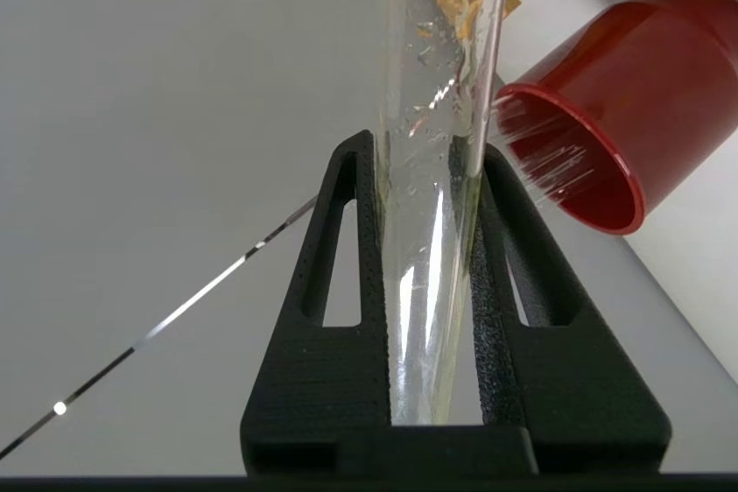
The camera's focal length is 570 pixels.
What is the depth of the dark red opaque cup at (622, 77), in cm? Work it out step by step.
Physical size ~ 7.3 cm
Endpoints: (577, 32), (704, 160)
Size in the image = sqrt((704 - 577)**2 + (160 - 32)**2) = 180 px
Depth = focal length * physical size / size in the image = 570 * 7.3 / 180 = 23.1 cm
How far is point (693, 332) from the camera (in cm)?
46.4
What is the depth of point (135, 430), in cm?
38.4
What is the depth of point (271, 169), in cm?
41.3
